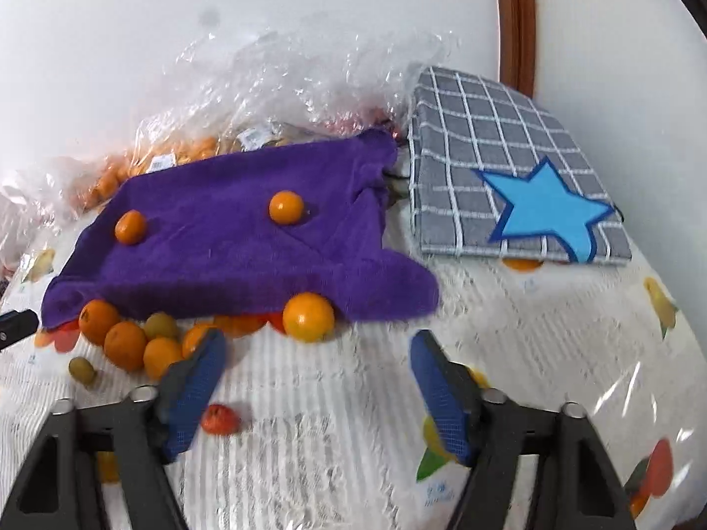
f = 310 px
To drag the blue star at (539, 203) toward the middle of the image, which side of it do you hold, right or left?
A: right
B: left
B: left

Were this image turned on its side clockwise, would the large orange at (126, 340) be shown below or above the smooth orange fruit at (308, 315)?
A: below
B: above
B: above

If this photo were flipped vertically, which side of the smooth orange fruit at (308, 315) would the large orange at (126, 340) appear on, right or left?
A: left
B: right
A: left

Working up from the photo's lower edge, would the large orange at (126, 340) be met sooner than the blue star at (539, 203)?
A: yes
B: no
A: yes

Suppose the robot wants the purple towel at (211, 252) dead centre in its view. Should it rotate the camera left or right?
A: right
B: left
B: left

